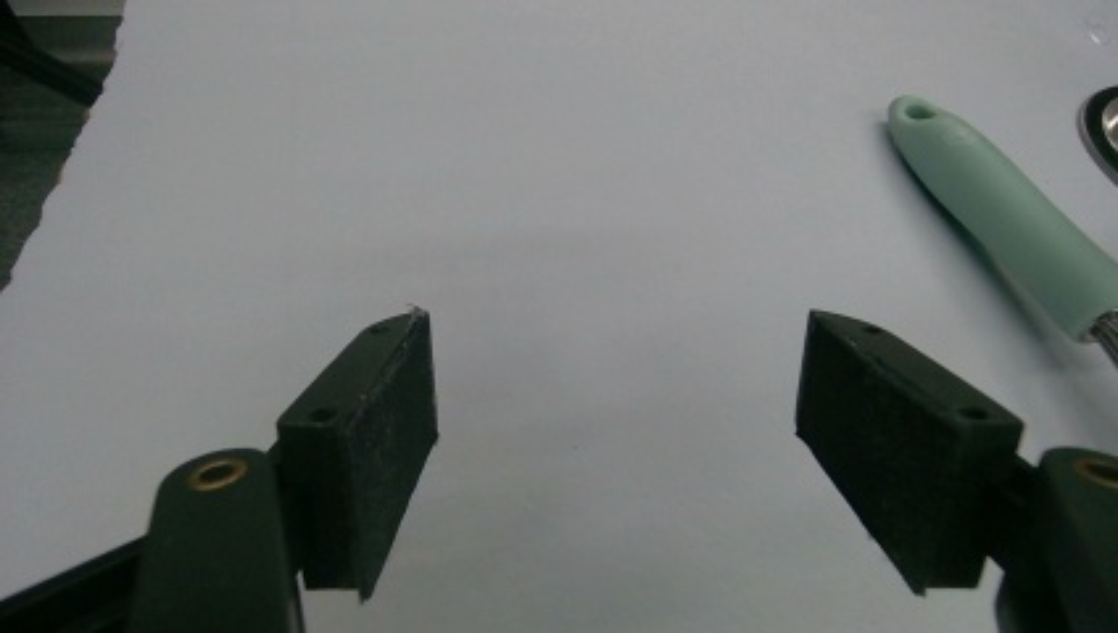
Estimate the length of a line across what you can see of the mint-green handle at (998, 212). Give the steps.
Physical span ≈ 2.5 cm
Opposite edges: (975, 236), (1029, 182)
Span in pixels = √((1029 - 975)² + (236 - 182)²) = 76 px
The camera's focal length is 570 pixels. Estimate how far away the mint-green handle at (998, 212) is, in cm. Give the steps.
Depth = focal length × physical span / span in pixels = 570 × 2.5 / 76 = 18.8 cm
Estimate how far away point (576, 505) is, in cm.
14.0
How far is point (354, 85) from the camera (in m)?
0.232
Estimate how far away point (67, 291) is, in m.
0.161
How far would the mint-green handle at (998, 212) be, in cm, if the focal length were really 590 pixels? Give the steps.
Depth = focal length × physical span / span in pixels = 590 × 2.5 / 76 = 19.4 cm
